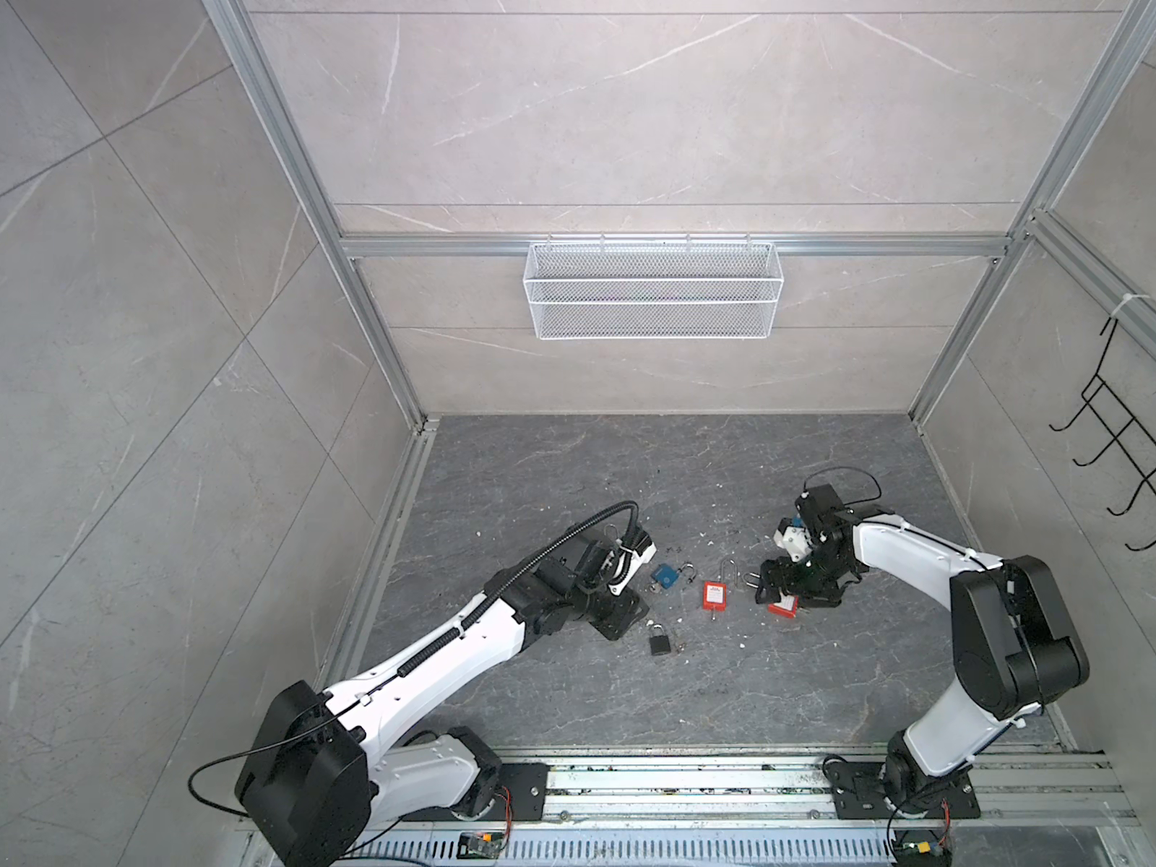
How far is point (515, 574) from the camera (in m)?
0.55
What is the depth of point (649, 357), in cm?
114.0
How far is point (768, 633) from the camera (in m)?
0.91
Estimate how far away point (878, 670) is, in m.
0.87
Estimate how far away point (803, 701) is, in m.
0.84
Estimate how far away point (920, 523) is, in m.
1.04
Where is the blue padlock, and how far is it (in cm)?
(666, 574), 97.1 cm
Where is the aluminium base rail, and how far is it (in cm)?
(748, 807), 74.5 cm
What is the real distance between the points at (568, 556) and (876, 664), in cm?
58.1
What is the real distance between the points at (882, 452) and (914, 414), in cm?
17.7
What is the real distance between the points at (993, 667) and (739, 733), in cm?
44.4
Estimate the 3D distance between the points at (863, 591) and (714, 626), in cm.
28.4
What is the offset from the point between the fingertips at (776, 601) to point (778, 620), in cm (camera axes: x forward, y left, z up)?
0.3, -0.4, -3.3
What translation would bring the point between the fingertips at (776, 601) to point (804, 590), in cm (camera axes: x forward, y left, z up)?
-9.3, -2.1, 4.2
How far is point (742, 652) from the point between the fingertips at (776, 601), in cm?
10.6
